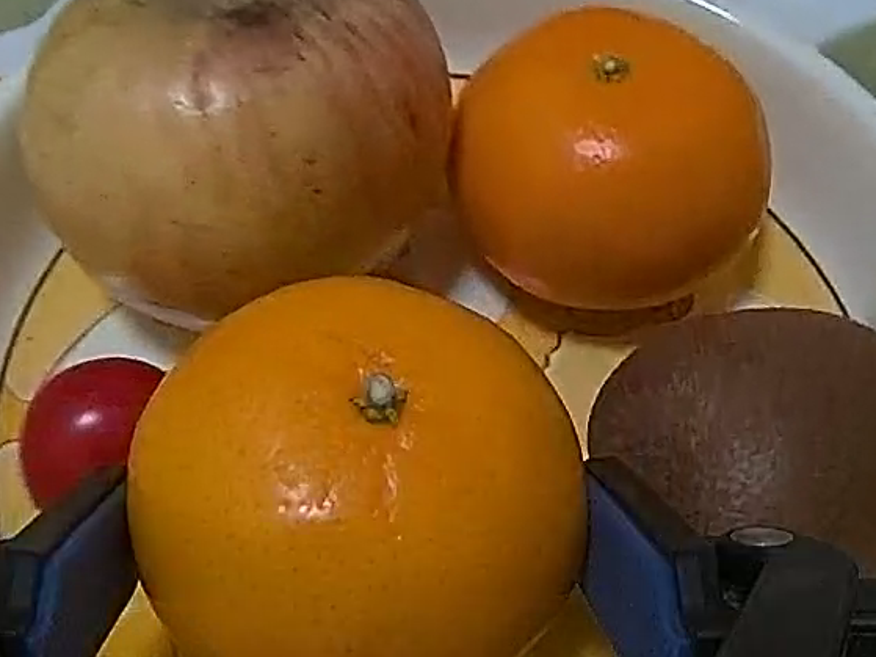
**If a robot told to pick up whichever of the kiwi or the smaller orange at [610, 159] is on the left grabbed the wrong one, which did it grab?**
The kiwi

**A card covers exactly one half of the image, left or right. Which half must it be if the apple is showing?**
Right

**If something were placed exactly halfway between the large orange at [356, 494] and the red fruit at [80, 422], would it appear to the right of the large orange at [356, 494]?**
No

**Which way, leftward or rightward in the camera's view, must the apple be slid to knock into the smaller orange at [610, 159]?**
Rightward

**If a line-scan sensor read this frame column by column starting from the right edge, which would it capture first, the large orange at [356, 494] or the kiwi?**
The kiwi

